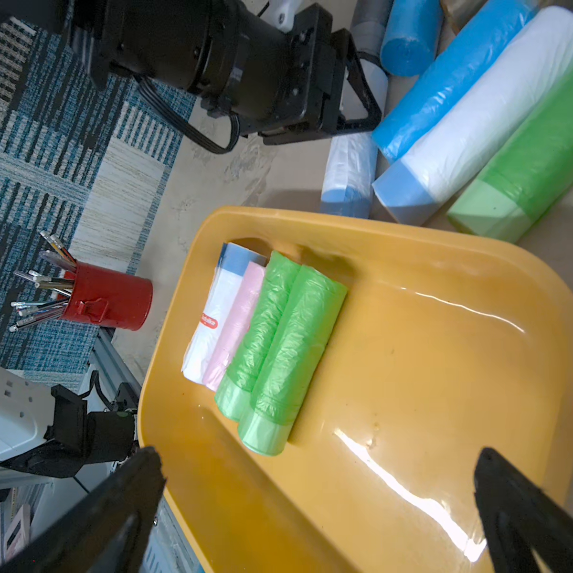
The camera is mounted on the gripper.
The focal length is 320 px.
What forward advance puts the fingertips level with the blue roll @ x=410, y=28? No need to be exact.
28 cm
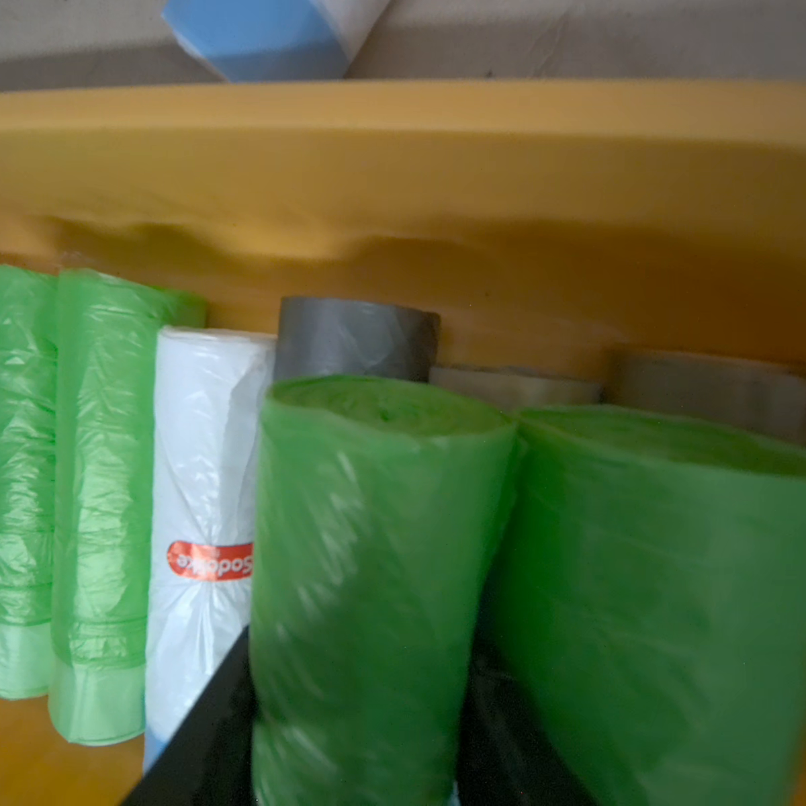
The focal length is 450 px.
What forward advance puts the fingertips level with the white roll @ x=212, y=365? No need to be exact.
5 cm
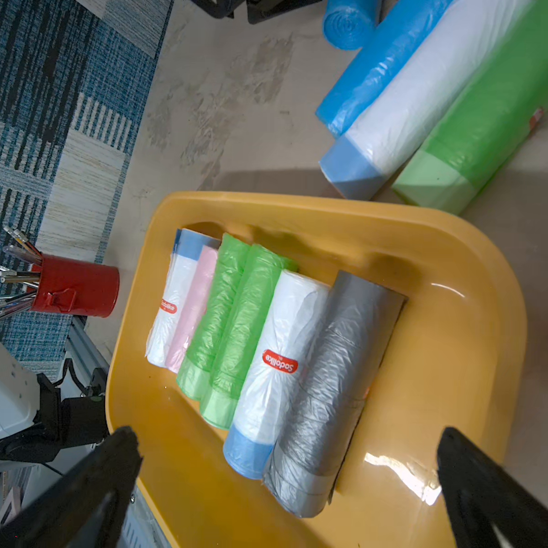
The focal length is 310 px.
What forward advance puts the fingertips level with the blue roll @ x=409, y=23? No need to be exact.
20 cm
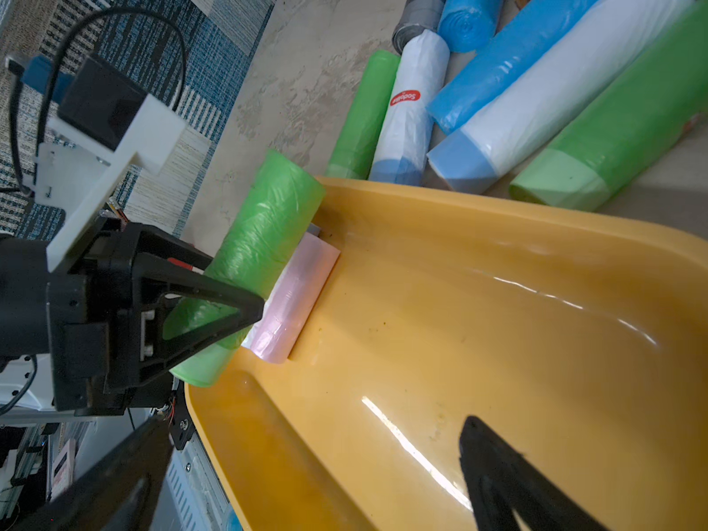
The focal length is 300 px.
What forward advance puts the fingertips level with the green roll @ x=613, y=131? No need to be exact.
11 cm
